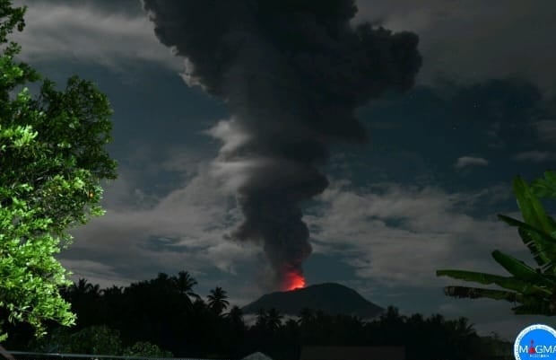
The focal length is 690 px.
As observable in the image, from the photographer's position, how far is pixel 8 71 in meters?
13.2

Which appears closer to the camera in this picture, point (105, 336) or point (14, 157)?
point (14, 157)

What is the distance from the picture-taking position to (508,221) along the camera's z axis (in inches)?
462

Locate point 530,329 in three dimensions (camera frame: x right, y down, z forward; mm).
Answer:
(3685, 2186, 10016)

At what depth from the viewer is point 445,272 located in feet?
42.1

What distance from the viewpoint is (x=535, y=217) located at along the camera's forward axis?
13008 mm

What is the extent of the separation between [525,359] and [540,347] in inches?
11.1

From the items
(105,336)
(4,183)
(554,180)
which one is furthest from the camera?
(105,336)

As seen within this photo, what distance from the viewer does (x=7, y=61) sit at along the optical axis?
13.4 m

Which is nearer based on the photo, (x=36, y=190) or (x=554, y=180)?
(x=554, y=180)

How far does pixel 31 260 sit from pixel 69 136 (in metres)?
3.97

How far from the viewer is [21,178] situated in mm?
14367

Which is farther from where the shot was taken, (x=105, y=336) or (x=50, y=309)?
(x=105, y=336)

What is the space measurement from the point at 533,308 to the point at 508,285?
1.06 metres

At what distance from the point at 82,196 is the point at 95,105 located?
7.46 feet

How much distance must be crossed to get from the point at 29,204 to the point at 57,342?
26.0 m

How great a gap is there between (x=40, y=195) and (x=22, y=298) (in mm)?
2543

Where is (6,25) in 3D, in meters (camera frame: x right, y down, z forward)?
(-5.80, -3.30, 14.66)

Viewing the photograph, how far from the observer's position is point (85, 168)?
16.3 meters

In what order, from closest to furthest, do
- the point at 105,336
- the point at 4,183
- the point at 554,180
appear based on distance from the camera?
the point at 554,180, the point at 4,183, the point at 105,336

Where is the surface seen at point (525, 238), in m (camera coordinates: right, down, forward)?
(5.15, 1.22, 14.31)

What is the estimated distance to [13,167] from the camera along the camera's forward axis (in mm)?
14172

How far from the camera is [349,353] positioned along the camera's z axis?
3044 inches
